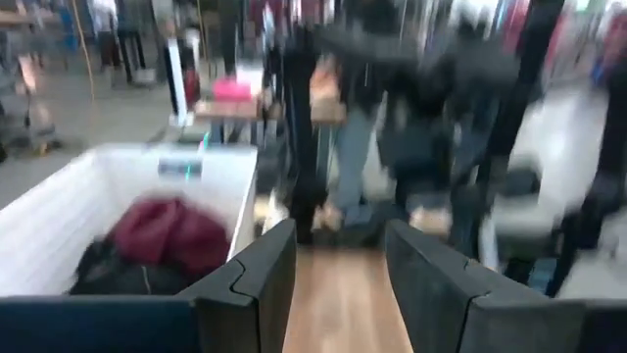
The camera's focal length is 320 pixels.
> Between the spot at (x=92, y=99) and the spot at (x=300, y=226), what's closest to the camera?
the spot at (x=300, y=226)
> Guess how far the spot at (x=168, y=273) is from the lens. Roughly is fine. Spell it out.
nineteen inches
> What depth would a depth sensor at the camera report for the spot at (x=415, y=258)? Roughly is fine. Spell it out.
three inches
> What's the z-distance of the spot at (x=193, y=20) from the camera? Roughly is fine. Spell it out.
one hundred eighty inches
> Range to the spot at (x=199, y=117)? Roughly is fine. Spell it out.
sixty-three inches
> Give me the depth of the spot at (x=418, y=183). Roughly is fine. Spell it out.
twelve inches
